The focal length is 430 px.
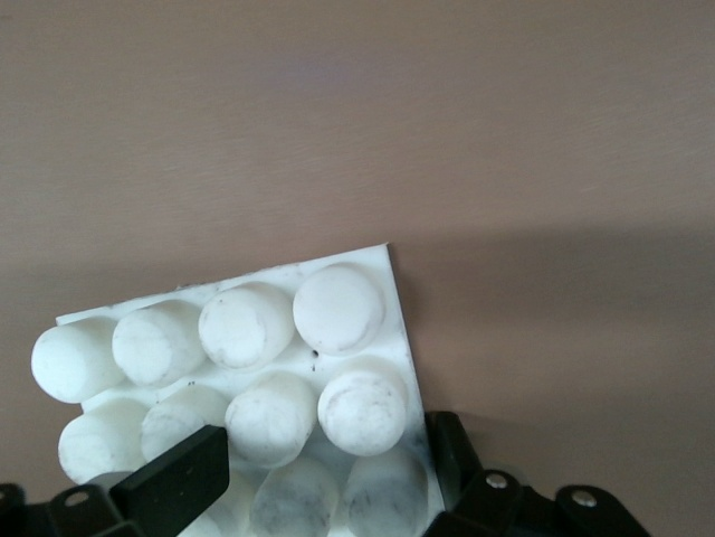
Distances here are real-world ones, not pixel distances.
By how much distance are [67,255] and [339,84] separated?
0.118 metres

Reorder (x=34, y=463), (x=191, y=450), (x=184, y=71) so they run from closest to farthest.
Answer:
(x=191, y=450) < (x=184, y=71) < (x=34, y=463)

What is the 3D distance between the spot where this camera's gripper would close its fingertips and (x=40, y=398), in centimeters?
11.6

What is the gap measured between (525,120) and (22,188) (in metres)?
0.179

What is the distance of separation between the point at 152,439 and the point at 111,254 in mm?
67

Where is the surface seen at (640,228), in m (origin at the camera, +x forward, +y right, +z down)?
(0.130, 0.085, -0.013)

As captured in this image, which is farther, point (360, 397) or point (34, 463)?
point (34, 463)

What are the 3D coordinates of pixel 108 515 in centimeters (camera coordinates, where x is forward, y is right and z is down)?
(9.5, -5.6, 5.4)

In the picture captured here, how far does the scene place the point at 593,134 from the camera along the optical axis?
0.423 feet

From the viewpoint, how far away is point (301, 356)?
0.480ft

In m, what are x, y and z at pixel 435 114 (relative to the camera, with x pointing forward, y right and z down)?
(0.135, 0.023, -0.049)

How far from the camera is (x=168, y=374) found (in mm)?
142

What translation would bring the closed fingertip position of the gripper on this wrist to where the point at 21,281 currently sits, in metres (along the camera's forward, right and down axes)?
(0.000, -0.119, -0.055)

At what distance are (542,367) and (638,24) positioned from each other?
106mm

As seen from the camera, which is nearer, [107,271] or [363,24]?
[363,24]

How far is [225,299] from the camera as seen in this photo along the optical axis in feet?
0.445

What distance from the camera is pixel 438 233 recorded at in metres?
0.139

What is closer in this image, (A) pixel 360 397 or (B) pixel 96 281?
(A) pixel 360 397

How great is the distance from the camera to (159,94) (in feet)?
0.486

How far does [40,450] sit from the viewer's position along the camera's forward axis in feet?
0.559

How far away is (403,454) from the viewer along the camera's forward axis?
0.141 metres

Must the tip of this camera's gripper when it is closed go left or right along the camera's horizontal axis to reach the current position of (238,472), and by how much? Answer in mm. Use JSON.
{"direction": "left", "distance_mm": 32}

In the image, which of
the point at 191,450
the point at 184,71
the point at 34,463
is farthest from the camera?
the point at 34,463

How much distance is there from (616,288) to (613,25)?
77 millimetres

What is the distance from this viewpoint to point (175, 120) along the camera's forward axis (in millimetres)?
148
